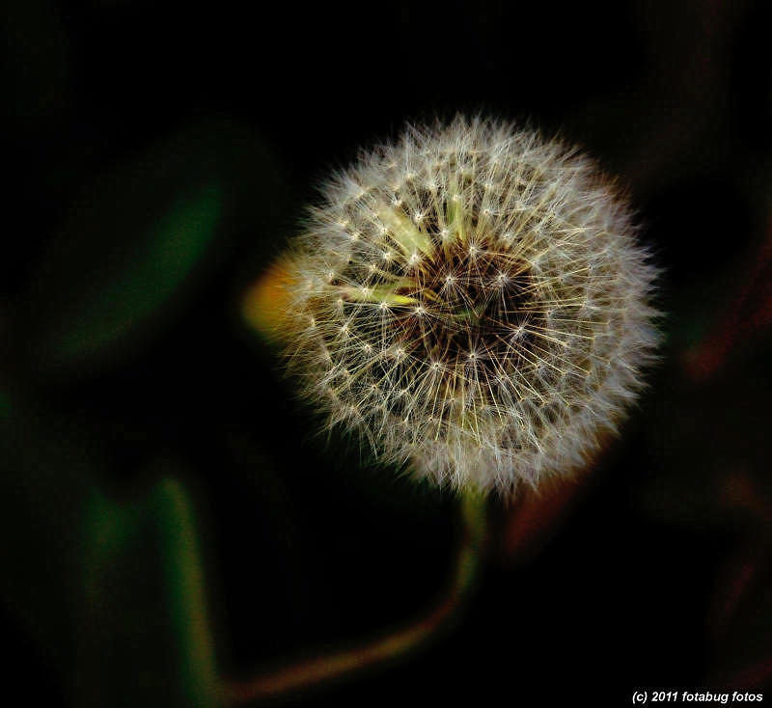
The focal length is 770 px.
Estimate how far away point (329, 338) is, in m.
0.082
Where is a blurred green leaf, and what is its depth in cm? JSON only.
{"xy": [146, 247], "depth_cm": 9.9}
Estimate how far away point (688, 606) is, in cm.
10.9
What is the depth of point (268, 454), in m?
0.107
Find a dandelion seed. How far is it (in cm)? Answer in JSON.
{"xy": [472, 306], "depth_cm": 7.8}
